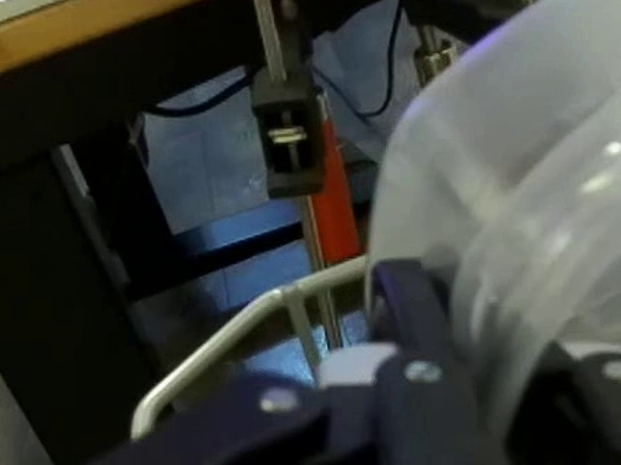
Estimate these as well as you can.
- nearer of point <425, 418> and point <25, 31>: Point <425, 418>
- point <27, 218> camera depth: 21.6 inches
- depth reading for point <388, 352>: 5.5 inches
- closer one (point <147, 425>, point <146, 0>): Point <147, 425>
